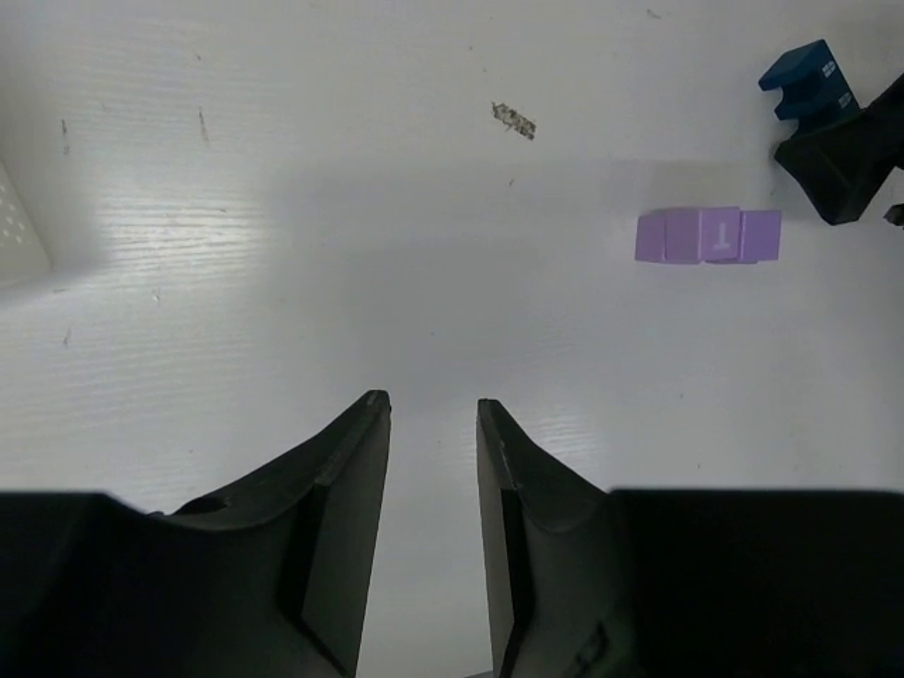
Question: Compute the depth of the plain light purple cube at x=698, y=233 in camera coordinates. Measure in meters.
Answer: 0.318 meters.

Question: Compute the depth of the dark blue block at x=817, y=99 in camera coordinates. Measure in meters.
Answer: 0.359 meters.

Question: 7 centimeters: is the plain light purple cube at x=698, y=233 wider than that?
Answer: No.

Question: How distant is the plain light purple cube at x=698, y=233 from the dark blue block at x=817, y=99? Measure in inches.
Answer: 5.6 inches.

